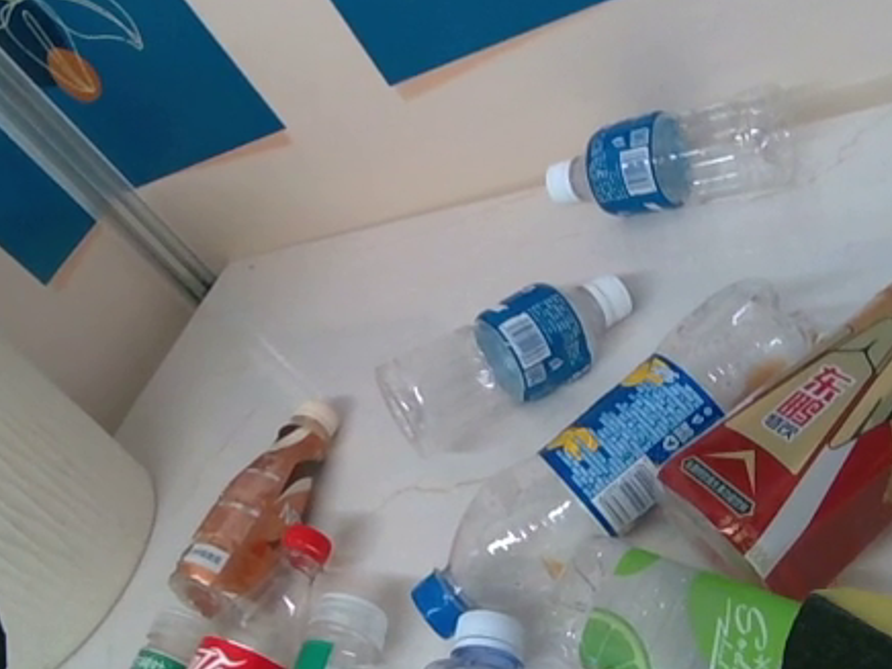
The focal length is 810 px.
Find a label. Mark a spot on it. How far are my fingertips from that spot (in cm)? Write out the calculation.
Where the fingertips would meet: at (392, 625), depth: about 9.4 cm
Label: at (610, 455), depth: about 37.2 cm
Ahead = object depth - fingertip depth = 37.2 - 9.4 = 27.8 cm
Right of the fingertips: about 10.5 cm
Down from the fingertips: about 2.1 cm
Distance = sqrt(ahead^2 + right^2 + down^2) = sqrt(27.8^2 + 10.5^2 + 2.1^2) = 29.8 cm
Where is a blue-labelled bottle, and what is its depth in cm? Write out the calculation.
Pixel: (655, 162)
Edges: (547, 180), (789, 138)
Apparent size = sqrt((789 - 547)^2 + (180 - 138)^2) = 246 px
Physical size: about 15.6 cm
Distance = focal length * physical size / apparent size = 810 * 15.6 / 246 = 51.4 cm
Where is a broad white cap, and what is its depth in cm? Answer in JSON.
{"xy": [610, 291], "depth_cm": 49.0}
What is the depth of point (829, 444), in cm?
30.6
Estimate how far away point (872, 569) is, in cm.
32.7
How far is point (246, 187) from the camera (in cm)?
81.5
